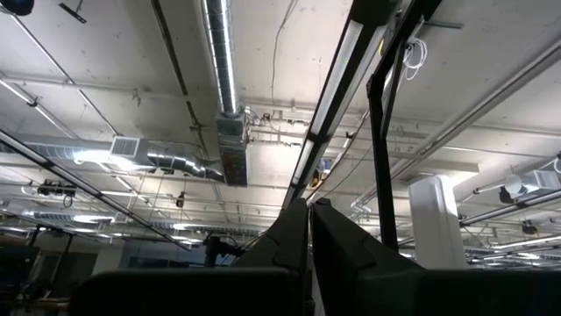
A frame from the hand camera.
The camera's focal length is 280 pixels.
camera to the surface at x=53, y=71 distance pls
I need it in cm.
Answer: Close to 216.8 centimeters.
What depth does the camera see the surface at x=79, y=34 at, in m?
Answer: That's 1.870 meters.
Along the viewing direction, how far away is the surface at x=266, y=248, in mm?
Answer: Its depth is about 67 millimeters.
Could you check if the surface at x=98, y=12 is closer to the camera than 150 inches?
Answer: Yes.
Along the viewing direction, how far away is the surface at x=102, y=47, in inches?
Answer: It's roughly 77.2 inches from the lens.
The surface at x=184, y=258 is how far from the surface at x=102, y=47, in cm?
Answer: It comes to 393.2 centimeters.
